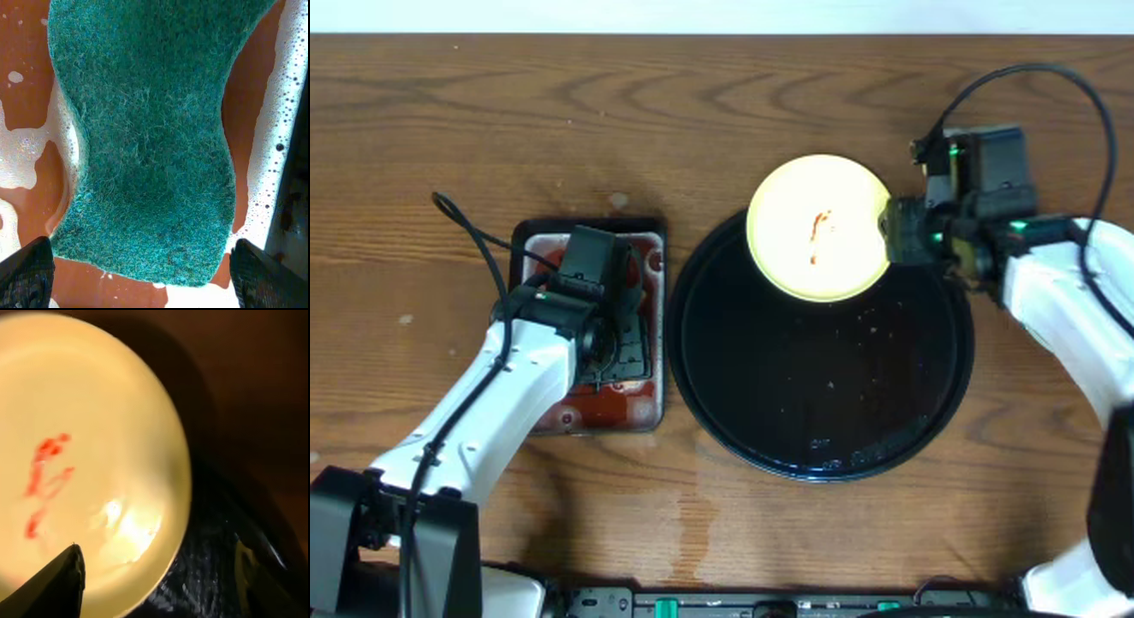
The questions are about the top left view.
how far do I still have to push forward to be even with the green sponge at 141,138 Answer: 19 mm
